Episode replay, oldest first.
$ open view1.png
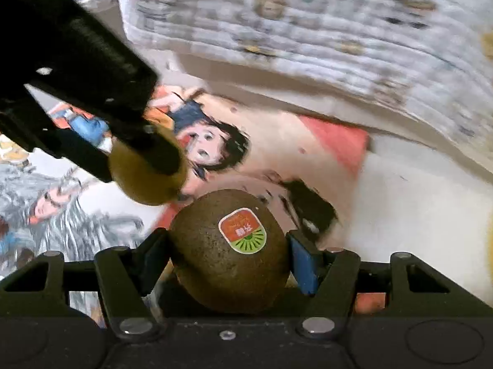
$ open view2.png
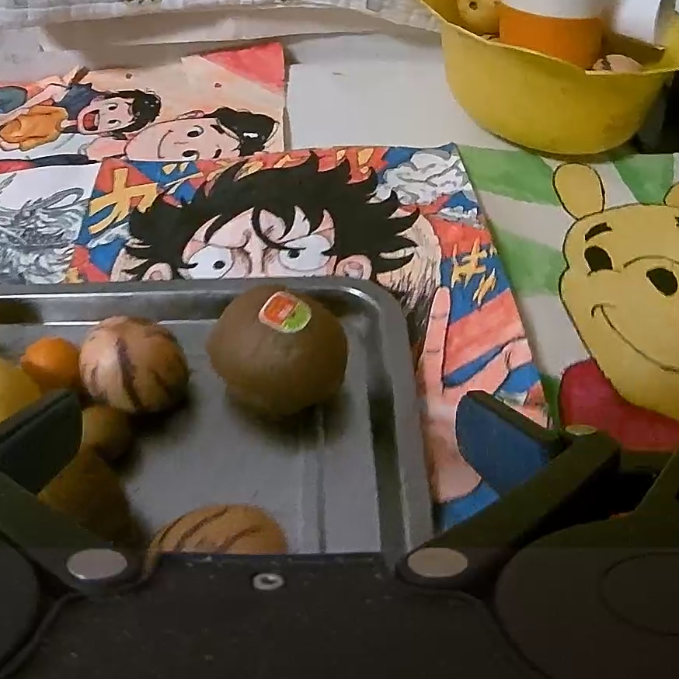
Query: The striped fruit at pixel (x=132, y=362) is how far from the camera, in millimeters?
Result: 256 mm
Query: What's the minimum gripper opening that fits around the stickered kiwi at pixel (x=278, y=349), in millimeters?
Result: 62 mm
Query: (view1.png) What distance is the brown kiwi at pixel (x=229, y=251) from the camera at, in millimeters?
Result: 118 mm
